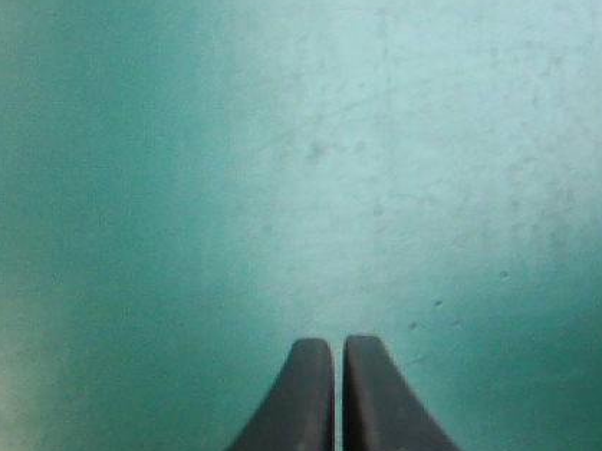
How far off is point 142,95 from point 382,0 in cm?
10.8

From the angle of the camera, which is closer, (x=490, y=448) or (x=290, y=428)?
(x=290, y=428)

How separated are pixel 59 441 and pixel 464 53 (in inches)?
8.65

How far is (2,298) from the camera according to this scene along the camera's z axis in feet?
0.885

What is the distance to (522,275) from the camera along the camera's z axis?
288mm

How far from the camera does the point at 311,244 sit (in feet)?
0.927

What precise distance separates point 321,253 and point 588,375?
4.67 inches

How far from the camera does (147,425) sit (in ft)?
0.881

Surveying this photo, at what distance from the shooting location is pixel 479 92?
0.296 m

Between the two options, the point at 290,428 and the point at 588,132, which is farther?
the point at 588,132

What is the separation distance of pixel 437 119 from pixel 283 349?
0.113 metres

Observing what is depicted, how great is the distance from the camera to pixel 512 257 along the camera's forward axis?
11.36 inches

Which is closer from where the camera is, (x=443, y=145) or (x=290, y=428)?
(x=290, y=428)

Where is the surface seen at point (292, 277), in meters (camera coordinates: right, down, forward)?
(-0.003, 0.021, 0.280)

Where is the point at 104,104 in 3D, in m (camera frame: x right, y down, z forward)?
(-0.077, -0.048, 0.283)

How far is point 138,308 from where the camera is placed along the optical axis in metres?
0.274

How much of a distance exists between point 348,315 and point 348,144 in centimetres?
6.9

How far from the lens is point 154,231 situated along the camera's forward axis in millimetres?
278

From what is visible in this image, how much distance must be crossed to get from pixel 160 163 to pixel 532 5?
0.172 m

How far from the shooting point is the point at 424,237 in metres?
0.287

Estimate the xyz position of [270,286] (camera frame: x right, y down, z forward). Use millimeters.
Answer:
(-12, 24, 279)
